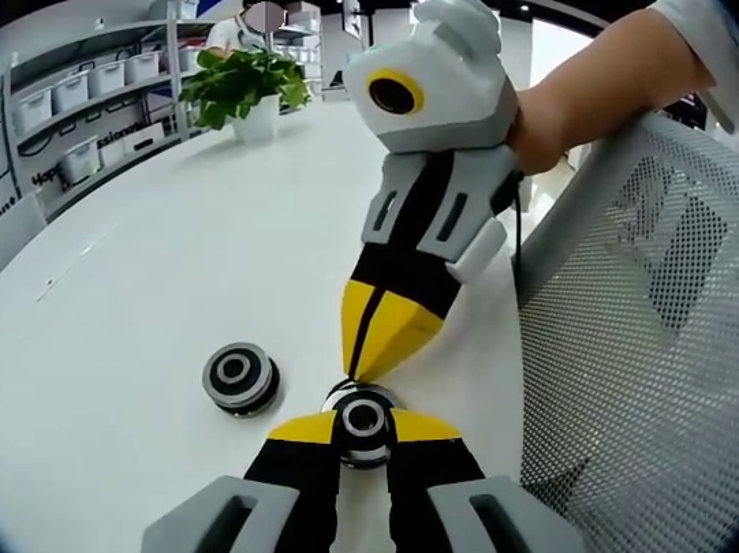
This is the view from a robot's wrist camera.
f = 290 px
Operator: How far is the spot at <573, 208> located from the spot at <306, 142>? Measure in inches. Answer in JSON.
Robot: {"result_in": 23.2}
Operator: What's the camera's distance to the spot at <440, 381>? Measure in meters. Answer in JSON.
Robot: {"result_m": 0.157}
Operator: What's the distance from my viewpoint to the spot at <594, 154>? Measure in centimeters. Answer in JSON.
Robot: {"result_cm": 17.3}
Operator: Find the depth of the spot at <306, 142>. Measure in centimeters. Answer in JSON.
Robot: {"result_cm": 61.8}
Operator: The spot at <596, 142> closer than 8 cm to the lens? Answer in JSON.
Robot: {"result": false}
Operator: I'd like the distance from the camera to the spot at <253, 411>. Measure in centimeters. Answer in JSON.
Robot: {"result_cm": 13.5}
